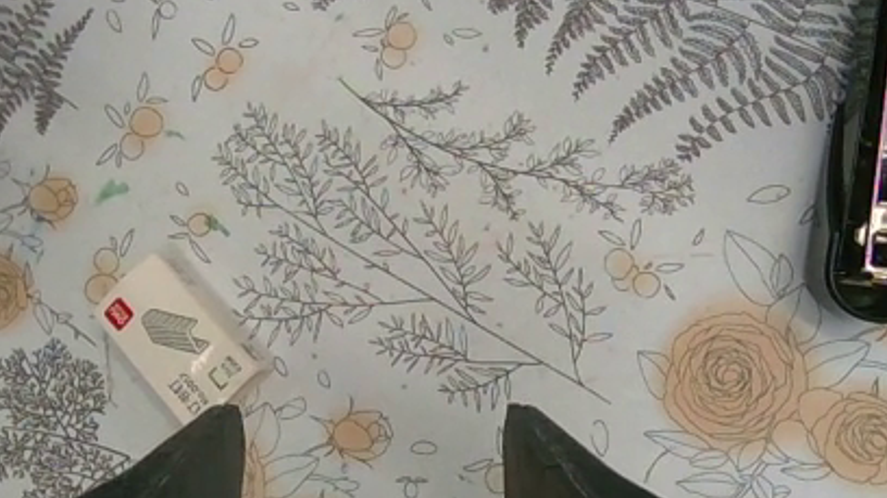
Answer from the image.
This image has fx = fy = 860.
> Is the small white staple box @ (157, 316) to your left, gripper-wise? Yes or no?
yes
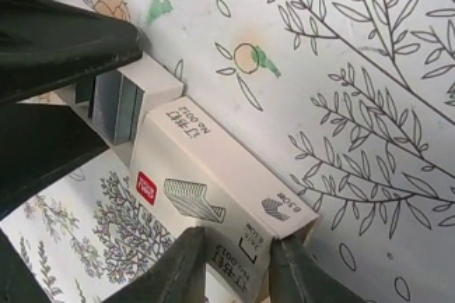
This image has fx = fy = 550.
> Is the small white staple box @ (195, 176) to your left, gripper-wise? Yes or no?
yes
